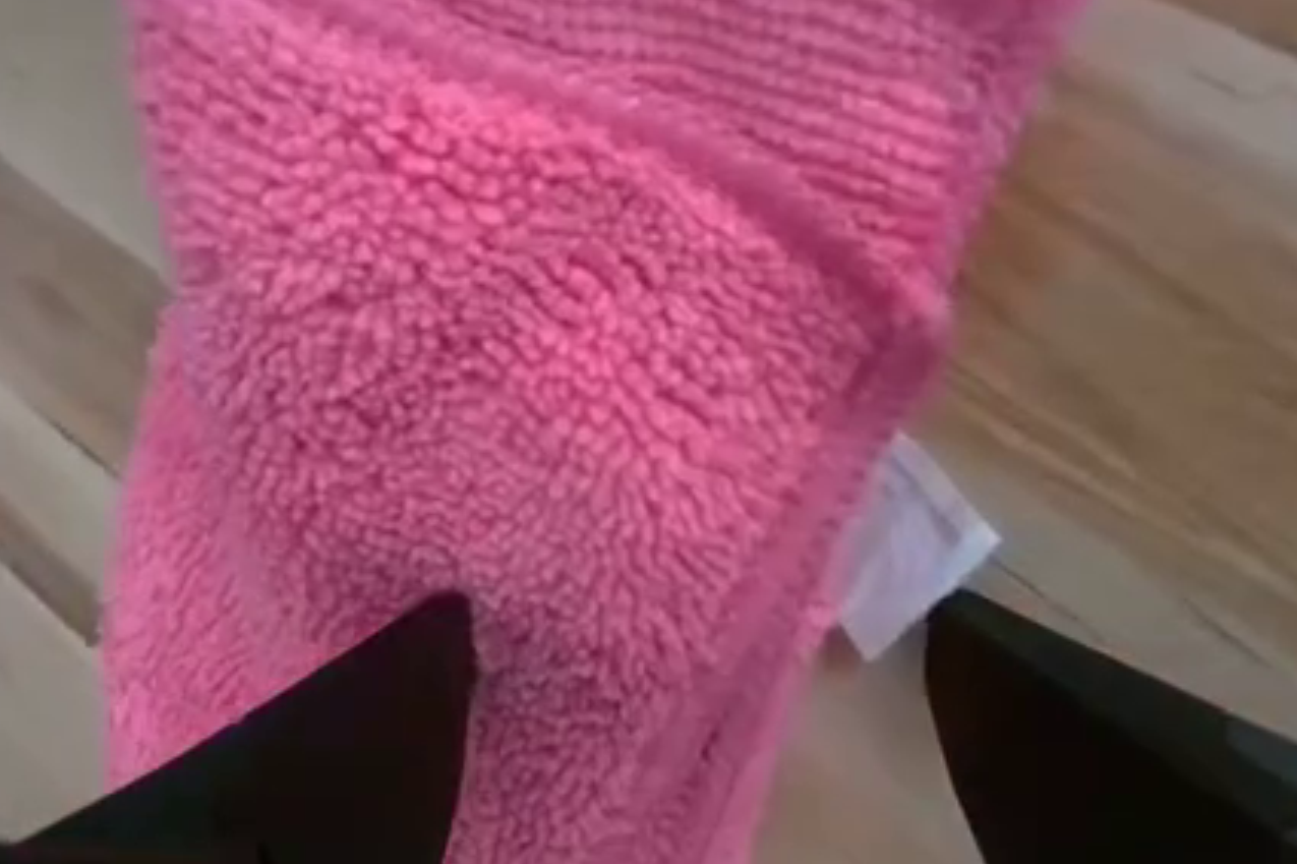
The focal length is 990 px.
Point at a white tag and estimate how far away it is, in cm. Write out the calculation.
Position in the image: (920, 538)
Edge pixels: (842, 586), (955, 488)
Size in the image = √((955 − 842)² + (586 − 488)²) = 150 px
Actual size ≈ 1.7 cm
Depth = focal length × actual size ÷ size in the image = 990 × 1.7 ÷ 150 = 11.2 cm
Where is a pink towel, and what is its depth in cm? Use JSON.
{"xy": [581, 154], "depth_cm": 11.0}
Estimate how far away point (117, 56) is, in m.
0.150
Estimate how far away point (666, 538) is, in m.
0.116
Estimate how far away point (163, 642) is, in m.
0.157
